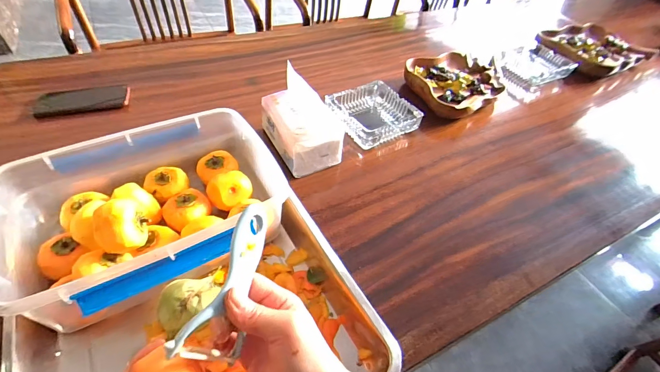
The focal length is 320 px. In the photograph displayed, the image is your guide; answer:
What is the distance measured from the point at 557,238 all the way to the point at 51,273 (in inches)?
28.53

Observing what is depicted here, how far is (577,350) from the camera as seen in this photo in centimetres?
118.5

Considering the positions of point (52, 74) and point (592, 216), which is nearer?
point (592, 216)

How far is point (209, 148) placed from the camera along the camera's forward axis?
1.767 ft

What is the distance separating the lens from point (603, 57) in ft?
3.35

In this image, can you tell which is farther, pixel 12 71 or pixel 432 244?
pixel 12 71

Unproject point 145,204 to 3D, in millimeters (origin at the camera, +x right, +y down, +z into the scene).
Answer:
(-245, 24, 430)

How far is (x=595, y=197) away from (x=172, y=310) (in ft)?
2.38

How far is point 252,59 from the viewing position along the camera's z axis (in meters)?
0.86

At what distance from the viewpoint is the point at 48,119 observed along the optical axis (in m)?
0.62

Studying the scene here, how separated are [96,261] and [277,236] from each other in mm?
219

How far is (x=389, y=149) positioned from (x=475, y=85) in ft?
1.05

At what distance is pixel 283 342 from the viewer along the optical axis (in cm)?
22.7

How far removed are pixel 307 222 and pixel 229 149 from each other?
20.6cm

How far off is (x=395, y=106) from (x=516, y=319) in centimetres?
99.0

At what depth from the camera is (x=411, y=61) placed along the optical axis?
79.1cm

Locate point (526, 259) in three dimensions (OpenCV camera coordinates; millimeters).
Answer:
(310, 116, 509)

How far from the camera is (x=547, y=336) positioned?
3.920 feet

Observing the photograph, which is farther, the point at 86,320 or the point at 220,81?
the point at 220,81

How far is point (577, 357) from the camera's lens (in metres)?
1.17

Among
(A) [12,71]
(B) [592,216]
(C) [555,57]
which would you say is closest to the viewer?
(B) [592,216]

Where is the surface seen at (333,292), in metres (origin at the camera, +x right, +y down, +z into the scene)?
(0.005, 0.134, 0.409)

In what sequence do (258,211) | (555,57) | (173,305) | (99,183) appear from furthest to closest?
1. (555,57)
2. (99,183)
3. (173,305)
4. (258,211)
